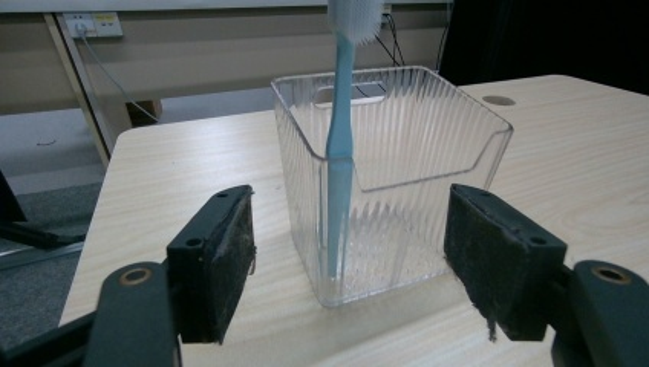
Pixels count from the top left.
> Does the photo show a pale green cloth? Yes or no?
no
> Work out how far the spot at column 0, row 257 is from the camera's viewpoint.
I'd say 1.071 m.
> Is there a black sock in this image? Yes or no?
no
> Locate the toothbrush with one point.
column 342, row 144
